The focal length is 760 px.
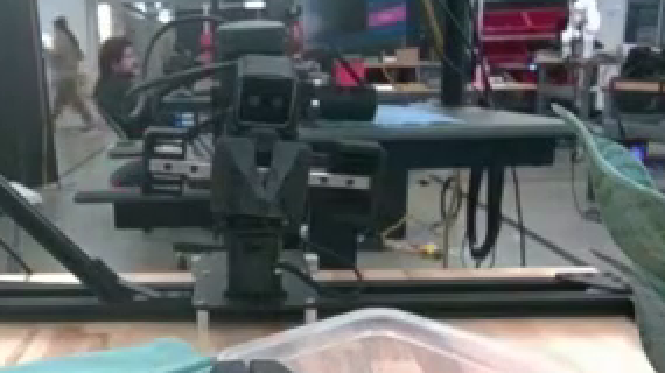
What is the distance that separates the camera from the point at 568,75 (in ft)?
17.437

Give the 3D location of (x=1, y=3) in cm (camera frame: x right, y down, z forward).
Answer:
(-197.0, -110.7, 435.2)

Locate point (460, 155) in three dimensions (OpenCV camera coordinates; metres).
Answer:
(0.189, -0.045, 1.242)

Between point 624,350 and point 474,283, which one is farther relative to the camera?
point 474,283

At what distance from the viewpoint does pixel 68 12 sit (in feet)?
15.104

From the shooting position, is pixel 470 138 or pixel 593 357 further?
pixel 470 138

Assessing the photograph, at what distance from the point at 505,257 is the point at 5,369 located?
1309mm

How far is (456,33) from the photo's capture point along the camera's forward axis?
1699 mm

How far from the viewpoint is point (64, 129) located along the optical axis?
4.695 metres

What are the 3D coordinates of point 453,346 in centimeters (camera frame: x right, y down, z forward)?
(8.1, 11.1, 54.4)

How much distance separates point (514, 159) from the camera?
1278mm

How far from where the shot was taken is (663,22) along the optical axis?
5319 millimetres

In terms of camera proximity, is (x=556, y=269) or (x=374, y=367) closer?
(x=374, y=367)

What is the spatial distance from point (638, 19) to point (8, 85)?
3.956 m

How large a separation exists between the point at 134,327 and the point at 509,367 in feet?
1.231

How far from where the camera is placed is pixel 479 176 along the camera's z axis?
1.643m

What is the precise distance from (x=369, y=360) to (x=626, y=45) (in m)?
5.164

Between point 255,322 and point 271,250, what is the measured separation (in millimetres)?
74

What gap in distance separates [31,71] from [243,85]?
14.390ft

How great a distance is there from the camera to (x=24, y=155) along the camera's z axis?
4.497 m

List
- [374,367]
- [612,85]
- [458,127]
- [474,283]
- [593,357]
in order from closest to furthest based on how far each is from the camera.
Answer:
[374,367] < [593,357] < [474,283] < [458,127] < [612,85]

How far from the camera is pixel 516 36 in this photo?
17.365 feet

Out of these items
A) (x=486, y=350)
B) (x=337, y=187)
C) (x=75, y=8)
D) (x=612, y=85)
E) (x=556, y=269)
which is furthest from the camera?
(x=612, y=85)
